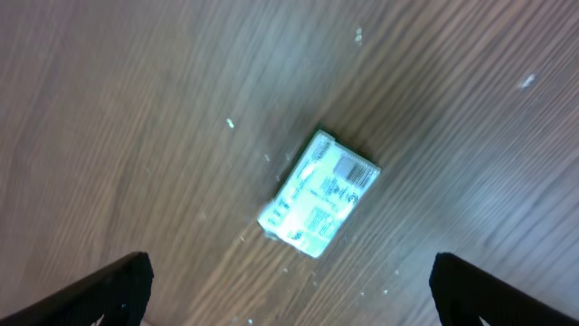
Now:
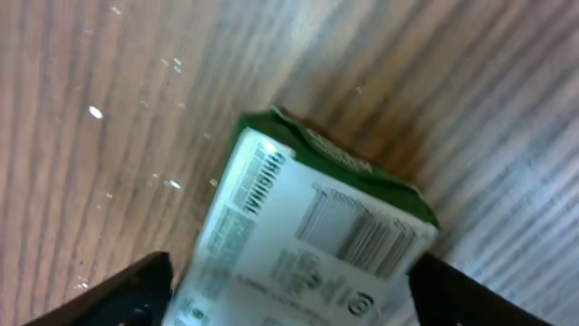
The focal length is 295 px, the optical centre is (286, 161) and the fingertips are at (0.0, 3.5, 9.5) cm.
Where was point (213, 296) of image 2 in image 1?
[294, 198]
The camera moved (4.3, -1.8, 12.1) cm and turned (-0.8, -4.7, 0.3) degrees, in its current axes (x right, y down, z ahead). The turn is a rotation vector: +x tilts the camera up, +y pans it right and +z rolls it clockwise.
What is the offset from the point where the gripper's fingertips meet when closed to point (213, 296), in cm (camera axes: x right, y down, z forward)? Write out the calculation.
Same point in image 1: (294, 198)
Lens distortion: small
Without the rotation = (294, 198) rotated by (0.8, 4.7, -0.3) degrees = (318, 194)
Parallax in x = 318 − 213 = 105 px
Pixels from centre = 318 − 286 = 32 px
Depth = (focal length × move right − pixels from centre × move ahead) ÷ parallax = (295 × 4.3 − 32 × 12.1) ÷ 105 = (1268.5 − 387.2) ÷ 105 = 881.3 ÷ 105 = 8.4 cm
Right of the camera = (x − centre x) × depth ÷ focal length = (213 − 286) × 8.4 ÷ 295 = -2.1 cm
Down from the camera = (y − centre y) × depth ÷ focal length = (296 − 161) × 8.4 ÷ 295 = 3.8 cm
Offset = (right, down, depth) − fingertips = (-2.1, 3.8, 8.4) − (0.0, 3.5, 9.5) = (-2.1, 0.3, -1.1) cm
Between the fingers? maybe
